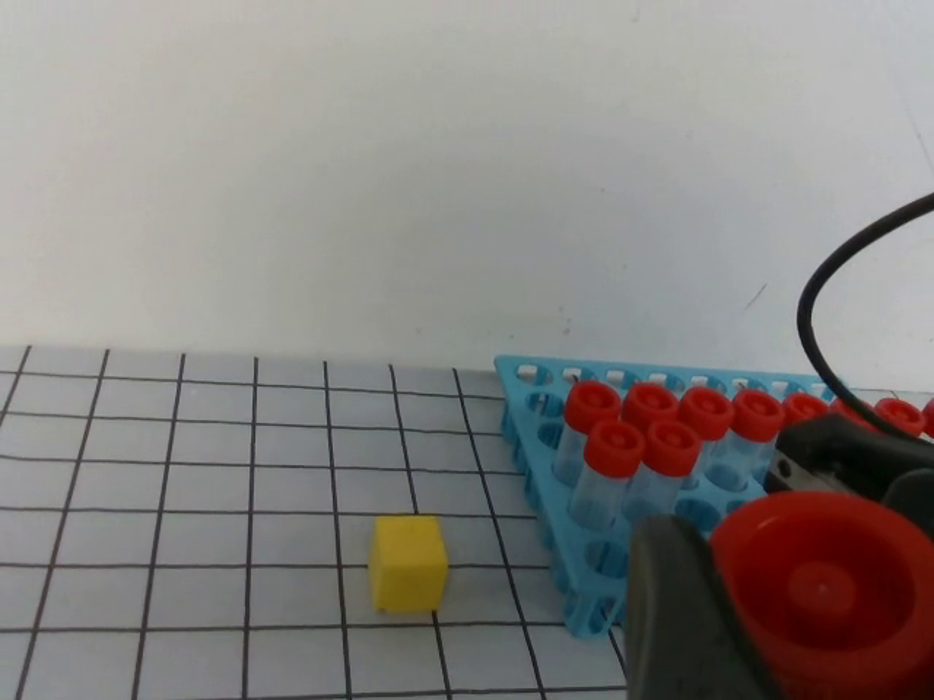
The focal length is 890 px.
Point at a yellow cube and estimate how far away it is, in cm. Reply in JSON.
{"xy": [406, 562], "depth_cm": 47.9}
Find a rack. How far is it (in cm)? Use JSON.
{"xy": [547, 481], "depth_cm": 53.8}
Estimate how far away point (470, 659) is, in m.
0.48
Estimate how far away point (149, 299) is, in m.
0.63
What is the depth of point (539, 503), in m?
0.58
